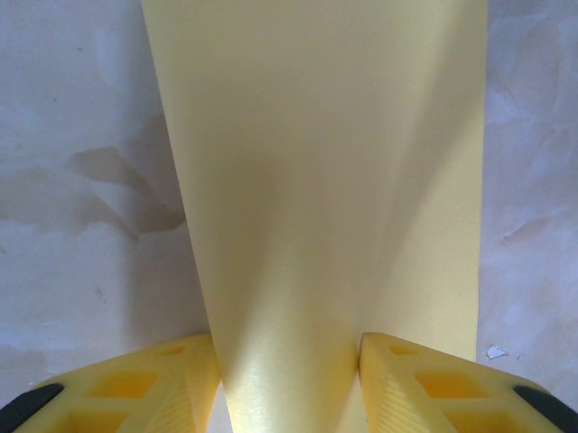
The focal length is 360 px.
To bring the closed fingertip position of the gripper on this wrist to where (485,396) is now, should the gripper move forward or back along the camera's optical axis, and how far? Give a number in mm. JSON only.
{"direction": "back", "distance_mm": 32}

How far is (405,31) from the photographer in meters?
0.086

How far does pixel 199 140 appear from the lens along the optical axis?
0.076m

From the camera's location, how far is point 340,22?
0.264 ft

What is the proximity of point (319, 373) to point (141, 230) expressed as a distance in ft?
0.196

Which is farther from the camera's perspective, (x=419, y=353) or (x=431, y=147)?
(x=431, y=147)

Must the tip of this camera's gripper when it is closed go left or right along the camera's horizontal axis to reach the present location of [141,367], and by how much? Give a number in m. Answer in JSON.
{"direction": "left", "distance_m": 0.030}

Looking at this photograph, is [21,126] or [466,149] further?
[466,149]

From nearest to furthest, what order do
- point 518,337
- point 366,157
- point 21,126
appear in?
point 21,126, point 366,157, point 518,337

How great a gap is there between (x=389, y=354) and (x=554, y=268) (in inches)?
3.74

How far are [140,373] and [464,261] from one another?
99 mm

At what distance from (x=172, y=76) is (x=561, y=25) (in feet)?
0.370

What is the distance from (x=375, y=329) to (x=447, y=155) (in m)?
0.055

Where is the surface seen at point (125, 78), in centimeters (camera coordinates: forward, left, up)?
(7.1, 3.2, 2.8)

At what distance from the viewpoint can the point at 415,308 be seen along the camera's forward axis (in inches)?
4.35

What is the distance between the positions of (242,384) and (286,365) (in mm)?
13

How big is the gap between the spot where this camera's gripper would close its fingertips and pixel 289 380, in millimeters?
8

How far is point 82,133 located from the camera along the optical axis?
2.79 inches

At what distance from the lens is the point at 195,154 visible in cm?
7.7

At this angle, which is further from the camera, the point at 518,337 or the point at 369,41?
the point at 518,337

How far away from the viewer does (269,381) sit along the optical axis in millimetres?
93

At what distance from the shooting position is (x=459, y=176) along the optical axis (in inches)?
4.10

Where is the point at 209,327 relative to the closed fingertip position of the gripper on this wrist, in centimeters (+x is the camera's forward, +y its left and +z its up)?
(-0.5, 1.9, 0.7)

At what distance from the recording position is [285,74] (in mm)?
79

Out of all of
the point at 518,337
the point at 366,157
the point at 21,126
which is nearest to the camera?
the point at 21,126

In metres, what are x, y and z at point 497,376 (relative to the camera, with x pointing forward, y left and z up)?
(0.067, -0.041, -0.030)

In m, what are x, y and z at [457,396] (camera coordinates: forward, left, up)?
(0.071, -0.035, -0.036)
